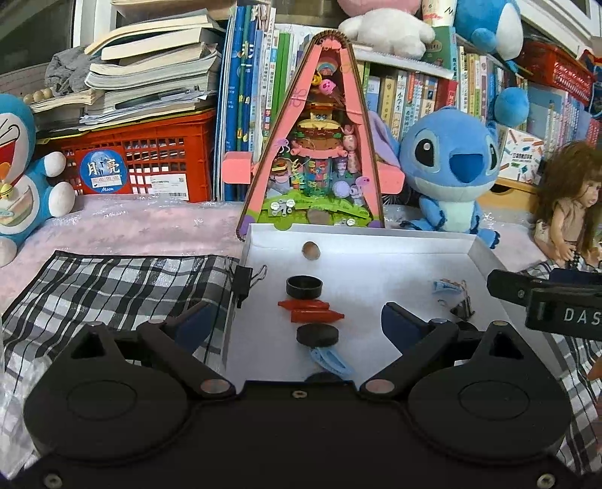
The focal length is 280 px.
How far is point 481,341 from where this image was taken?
7.2cm

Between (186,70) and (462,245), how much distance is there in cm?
42.5

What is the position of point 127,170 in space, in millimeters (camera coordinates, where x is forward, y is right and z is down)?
(367, -265, -102)

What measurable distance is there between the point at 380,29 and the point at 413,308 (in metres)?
0.412

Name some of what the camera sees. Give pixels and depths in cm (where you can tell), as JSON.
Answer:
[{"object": "black ring cap", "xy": [303, 286]}, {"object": "brown bead", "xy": [310, 251], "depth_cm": 30.6}, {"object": "red crate", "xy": [142, 157], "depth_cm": 36.4}, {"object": "shallow white box", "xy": [377, 271], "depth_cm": 29.6}, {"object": "black binder clip", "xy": [242, 281], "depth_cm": 23.0}, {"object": "black disc", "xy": [317, 336], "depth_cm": 20.6}]

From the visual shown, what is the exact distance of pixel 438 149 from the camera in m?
0.292

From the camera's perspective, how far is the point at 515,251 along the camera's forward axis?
359 millimetres

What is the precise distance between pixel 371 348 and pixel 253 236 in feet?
0.571

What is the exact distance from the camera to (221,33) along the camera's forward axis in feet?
0.983

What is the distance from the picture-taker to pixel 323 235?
0.315 metres

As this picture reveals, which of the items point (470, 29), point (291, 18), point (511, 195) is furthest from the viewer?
point (291, 18)

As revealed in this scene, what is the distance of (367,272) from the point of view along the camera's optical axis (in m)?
0.293

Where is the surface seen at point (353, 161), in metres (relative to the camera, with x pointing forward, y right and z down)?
(0.302, 0.060, -0.084)

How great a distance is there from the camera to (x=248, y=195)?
30.6cm

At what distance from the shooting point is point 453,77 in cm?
33.7

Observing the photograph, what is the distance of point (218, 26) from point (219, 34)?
14mm

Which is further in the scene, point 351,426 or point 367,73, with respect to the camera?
point 367,73

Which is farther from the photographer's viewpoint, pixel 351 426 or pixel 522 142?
pixel 522 142
